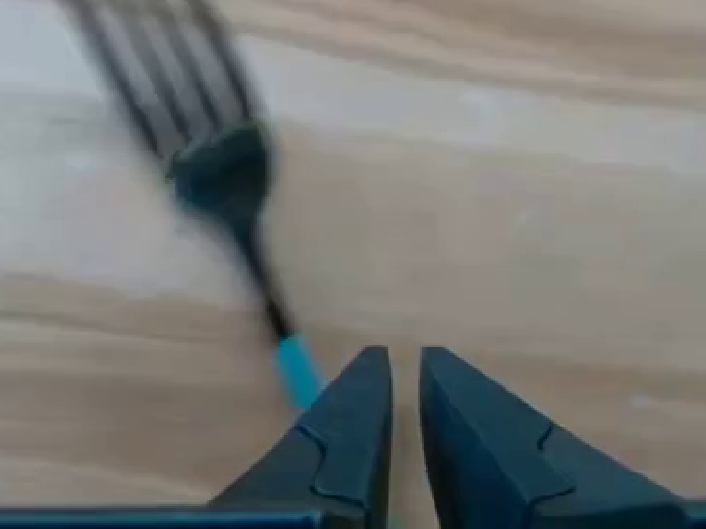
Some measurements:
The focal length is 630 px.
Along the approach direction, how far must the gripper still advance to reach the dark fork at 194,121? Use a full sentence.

To be level with the dark fork at 194,121, the gripper must still advance 2.6 cm.

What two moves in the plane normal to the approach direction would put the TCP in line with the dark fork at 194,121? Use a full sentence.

The alignment correction needed for the dark fork at 194,121 in the end effector's frame is 4.1 cm left and 3.9 cm up.

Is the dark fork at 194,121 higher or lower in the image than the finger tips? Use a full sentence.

In the image, the dark fork at 194,121 appears higher than the finger tips.

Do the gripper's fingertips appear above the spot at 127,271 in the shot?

No.

